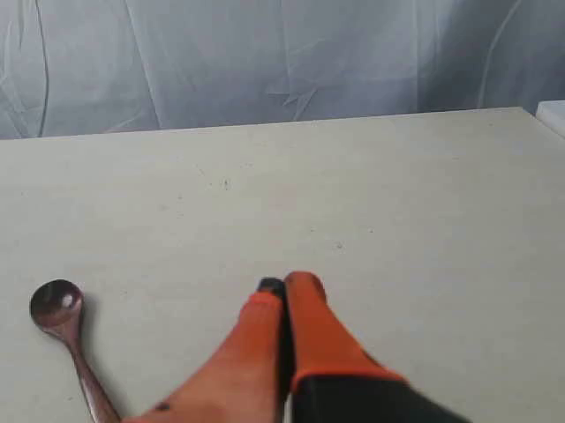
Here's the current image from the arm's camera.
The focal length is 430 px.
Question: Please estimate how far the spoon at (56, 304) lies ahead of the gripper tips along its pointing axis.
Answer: Roughly 211 mm.

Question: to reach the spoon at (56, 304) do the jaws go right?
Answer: No.

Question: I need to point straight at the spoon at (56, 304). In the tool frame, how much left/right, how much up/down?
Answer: Left: 186 mm; down: 140 mm.

